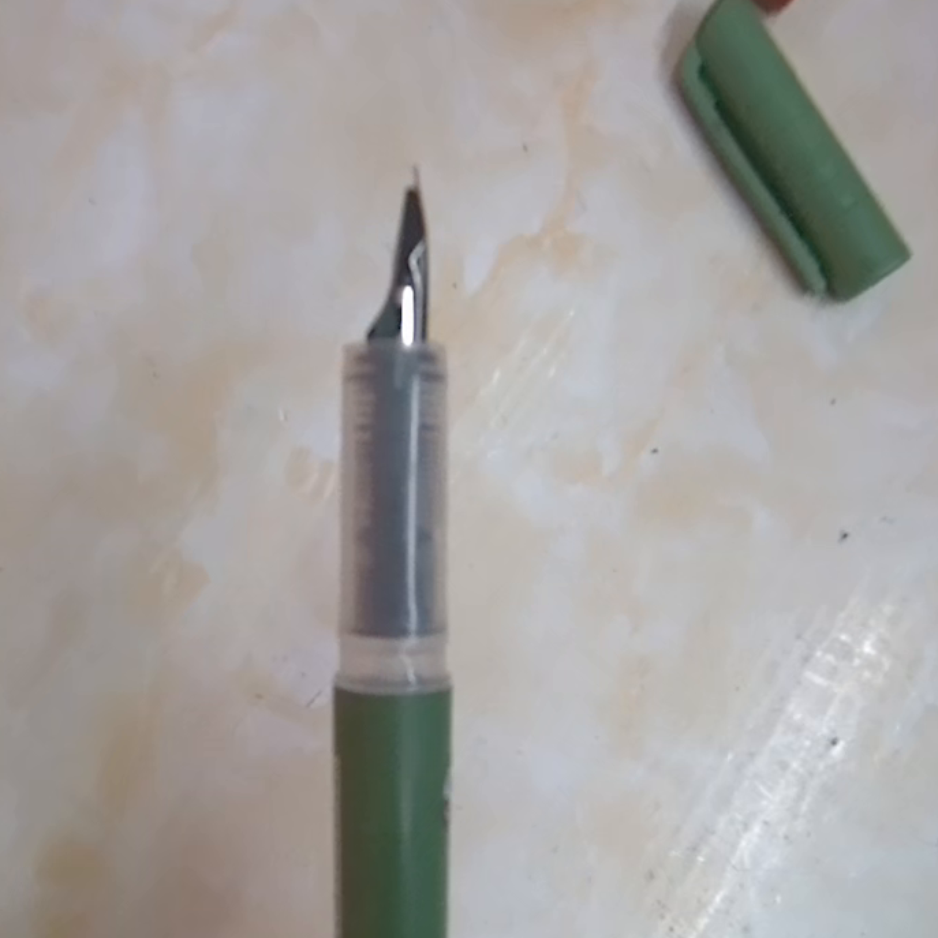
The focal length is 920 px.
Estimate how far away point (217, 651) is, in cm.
15.7
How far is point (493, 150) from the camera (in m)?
0.17
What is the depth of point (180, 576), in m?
0.16
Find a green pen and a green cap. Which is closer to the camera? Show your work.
Green pen: at (395, 687), depth ≈ 8.6 cm
Green cap: at (759, 119), depth ≈ 16.9 cm
Depths: 8.6 < 16.9
Answer: green pen
